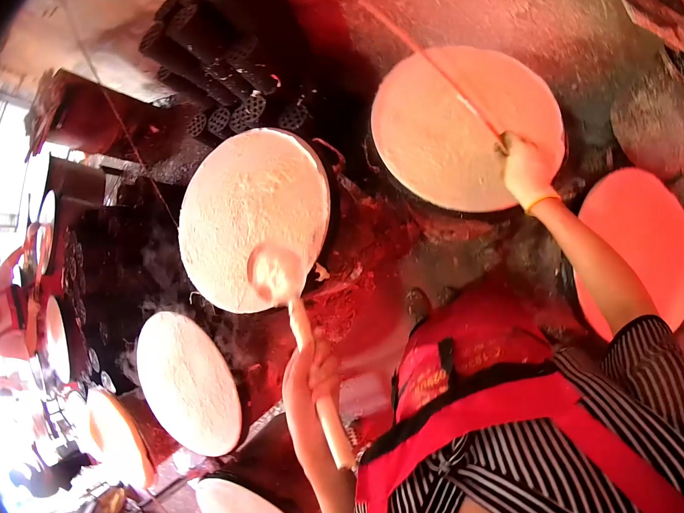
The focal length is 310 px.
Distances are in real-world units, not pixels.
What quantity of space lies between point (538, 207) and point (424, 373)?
12.37 inches

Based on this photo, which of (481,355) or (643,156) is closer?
(481,355)

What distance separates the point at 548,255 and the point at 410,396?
1.471 ft

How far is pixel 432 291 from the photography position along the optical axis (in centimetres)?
133.4

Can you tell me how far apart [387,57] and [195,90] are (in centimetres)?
78.9

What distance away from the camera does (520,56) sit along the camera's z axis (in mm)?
831

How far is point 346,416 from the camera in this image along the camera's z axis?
4.493 ft

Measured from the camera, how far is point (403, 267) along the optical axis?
134.7cm

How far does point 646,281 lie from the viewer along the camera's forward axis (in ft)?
1.229

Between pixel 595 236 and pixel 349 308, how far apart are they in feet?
3.798

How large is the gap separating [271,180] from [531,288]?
0.682 metres

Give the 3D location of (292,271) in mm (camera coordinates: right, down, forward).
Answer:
(-73, 22, 445)

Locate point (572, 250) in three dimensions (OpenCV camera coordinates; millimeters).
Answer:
(294, -11, 317)

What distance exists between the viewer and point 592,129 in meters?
1.032

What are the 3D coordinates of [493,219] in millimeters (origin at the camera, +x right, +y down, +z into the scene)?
(275, -71, 516)

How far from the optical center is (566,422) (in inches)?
6.50

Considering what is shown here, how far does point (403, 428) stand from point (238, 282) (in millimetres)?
437

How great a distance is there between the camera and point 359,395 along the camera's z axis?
4.562 ft

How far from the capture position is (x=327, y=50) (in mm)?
1028

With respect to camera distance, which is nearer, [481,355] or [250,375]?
[481,355]
